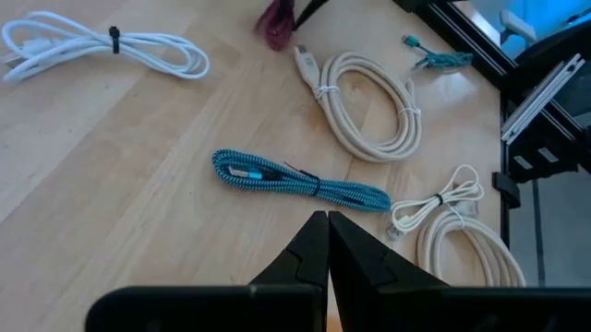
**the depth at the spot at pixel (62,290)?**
Roughly 16.3 centimeters

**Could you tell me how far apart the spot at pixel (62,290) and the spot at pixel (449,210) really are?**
Roughly 33.4 centimeters

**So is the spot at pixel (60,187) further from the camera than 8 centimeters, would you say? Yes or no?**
Yes

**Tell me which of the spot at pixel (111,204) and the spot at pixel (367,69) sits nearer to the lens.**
The spot at pixel (111,204)

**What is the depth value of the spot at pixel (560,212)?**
Roughly 225.5 centimeters

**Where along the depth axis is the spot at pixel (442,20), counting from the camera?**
Roughly 46.6 centimeters

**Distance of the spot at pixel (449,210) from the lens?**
Roughly 32.1 centimeters

